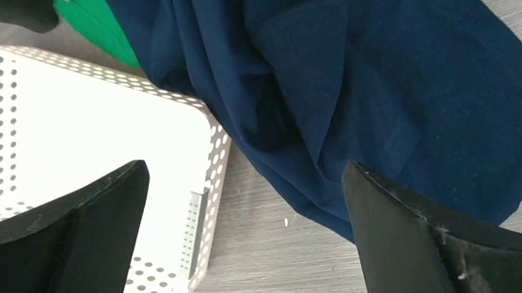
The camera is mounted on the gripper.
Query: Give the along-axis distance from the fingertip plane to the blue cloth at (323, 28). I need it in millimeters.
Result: 113 millimeters
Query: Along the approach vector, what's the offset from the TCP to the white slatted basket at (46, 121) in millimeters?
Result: 198 millimeters
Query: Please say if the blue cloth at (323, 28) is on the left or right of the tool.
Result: right
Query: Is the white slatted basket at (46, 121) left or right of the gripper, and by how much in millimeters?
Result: left 236 millimeters
